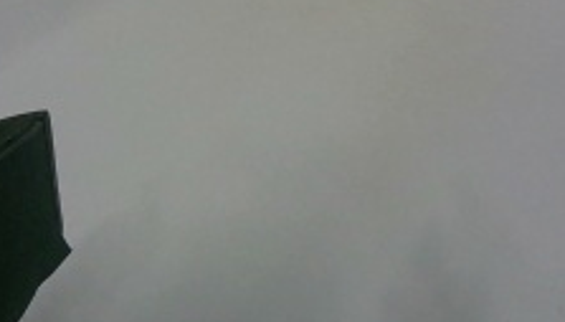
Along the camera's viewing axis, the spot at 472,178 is 19.1 cm out.
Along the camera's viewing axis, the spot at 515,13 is 25.6 cm out.
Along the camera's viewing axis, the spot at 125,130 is 19.7 cm out.
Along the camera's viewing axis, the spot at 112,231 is 17.0 cm out.
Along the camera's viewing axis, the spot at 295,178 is 18.7 cm out.
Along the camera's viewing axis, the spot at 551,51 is 23.9 cm out.
